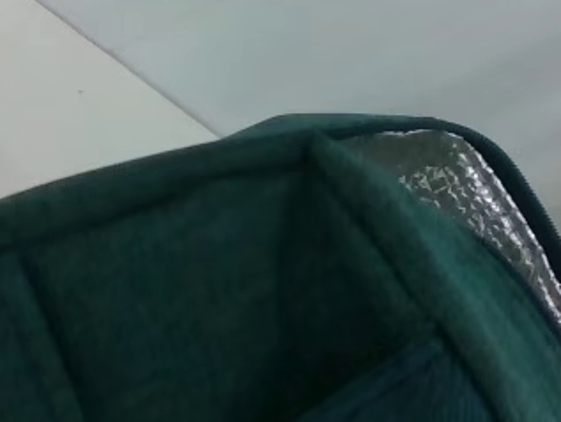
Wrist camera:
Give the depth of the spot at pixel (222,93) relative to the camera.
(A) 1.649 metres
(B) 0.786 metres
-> B
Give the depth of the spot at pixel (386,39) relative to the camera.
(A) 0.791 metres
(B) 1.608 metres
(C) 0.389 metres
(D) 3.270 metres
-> A
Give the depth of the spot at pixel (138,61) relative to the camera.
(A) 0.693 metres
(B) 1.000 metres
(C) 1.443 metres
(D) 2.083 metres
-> A
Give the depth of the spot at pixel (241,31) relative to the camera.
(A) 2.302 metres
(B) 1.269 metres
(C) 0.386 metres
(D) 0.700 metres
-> D
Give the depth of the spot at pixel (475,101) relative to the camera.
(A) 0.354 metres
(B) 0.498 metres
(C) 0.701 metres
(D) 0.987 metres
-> D
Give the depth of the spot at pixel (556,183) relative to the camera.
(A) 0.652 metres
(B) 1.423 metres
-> B
